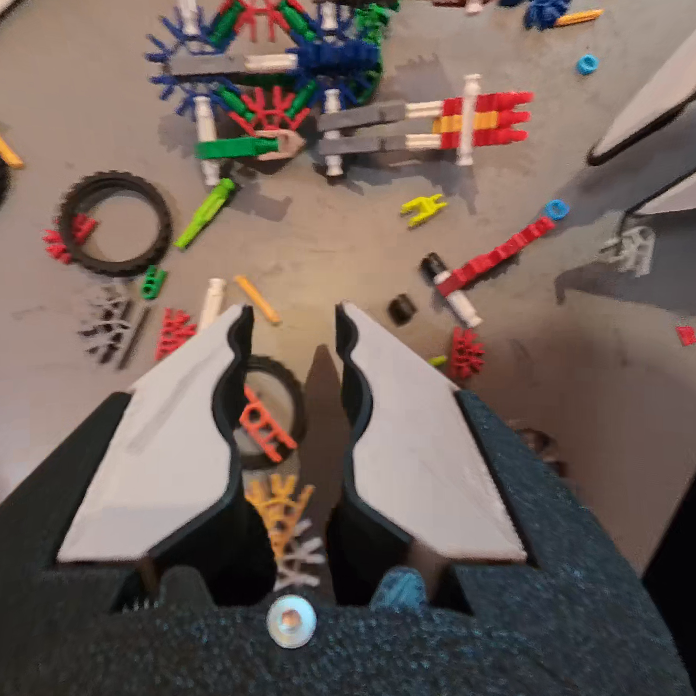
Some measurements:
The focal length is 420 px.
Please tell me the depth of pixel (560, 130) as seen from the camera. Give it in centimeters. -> I'd estimate 22.6 cm.
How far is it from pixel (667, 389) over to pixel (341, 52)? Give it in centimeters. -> Around 20.1 cm, point to point.
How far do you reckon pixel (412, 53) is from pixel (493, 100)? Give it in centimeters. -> Roughly 6.9 cm.
